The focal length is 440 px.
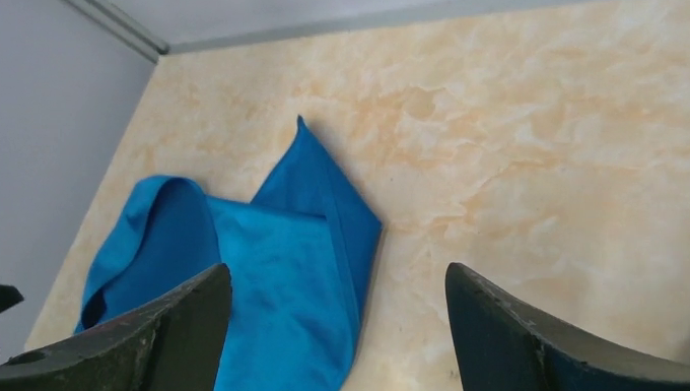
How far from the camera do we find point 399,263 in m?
0.302

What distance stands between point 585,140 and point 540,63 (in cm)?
7.0

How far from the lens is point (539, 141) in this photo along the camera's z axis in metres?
0.281

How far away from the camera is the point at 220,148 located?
1.565 ft

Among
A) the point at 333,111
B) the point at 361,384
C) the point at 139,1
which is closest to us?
the point at 361,384

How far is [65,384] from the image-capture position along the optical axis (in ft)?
0.195

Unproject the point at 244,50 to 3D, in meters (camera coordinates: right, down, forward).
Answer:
(-0.120, -0.172, 0.530)

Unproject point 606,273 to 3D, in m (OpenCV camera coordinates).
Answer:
(0.140, 0.042, 0.230)

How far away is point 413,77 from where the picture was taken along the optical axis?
1.188 ft

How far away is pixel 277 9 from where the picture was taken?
0.492 meters

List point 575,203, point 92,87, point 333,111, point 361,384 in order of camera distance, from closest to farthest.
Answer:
point 575,203 < point 361,384 < point 333,111 < point 92,87

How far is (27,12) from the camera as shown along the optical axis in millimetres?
574

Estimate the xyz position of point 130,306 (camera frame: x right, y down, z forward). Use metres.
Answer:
(-0.220, 0.113, 0.445)

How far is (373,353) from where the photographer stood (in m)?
0.286

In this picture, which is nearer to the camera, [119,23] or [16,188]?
[16,188]

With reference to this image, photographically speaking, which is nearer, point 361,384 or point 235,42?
point 361,384

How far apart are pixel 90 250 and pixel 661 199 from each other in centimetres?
58.8

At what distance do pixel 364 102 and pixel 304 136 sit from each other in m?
0.060

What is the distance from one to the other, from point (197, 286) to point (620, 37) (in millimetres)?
295

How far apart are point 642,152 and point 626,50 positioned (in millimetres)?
72

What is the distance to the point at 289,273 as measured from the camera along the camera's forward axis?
1.150ft

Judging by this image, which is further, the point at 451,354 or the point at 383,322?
the point at 383,322

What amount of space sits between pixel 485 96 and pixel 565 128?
6.3 cm
